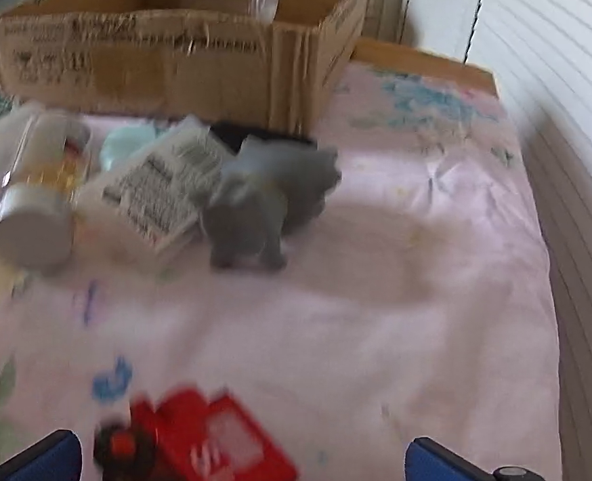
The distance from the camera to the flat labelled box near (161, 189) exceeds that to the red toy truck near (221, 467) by twelve centimetres.
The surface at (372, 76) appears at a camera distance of forty-two centimetres.
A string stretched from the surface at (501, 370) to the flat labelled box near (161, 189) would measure eighteen centimetres.
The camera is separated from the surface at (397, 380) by nineteen centimetres.
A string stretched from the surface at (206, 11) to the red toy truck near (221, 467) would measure forty-eight centimetres.
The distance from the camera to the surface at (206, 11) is forty-eight centimetres.
